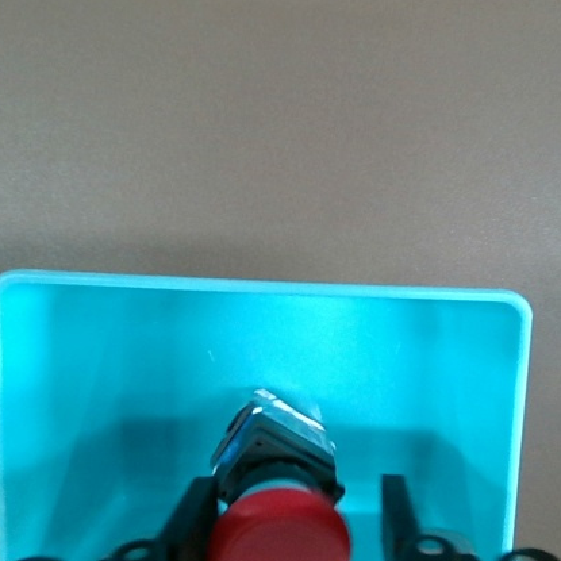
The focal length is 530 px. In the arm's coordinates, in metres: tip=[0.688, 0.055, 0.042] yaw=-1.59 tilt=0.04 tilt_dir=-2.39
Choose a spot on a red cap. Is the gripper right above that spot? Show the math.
Red cap: pixel (279, 546)
Going straight down, the gripper lands at: (299, 504)
Error right in the image ≈ -0.003 m
Error up in the image ≈ 0.009 m, ignoring height (the point only appears below the landing spot because of the viewpoint)
Image right, in the arm's axes = (cos(yaw), sin(yaw)) = (cos(-1.59), sin(-1.59)) = (-0.019, -1.000)
Image up, in the arm's axes = (-sin(yaw), cos(yaw)) = (1.000, -0.019)
Move = error right × image right + error up × image up = -0.003 × (-0.019, -1.000) + 0.009 × (1.000, -0.019) = (0.009, 0.003) m
Goal = tip + move = (0.688, 0.055) + (0.009, 0.003) = (0.697, 0.058) m
Length of the move = √(0.009² + 0.003²) = 0.009 m
Lined up (within 0.02 m)? 0.009 < 0.02, so yes
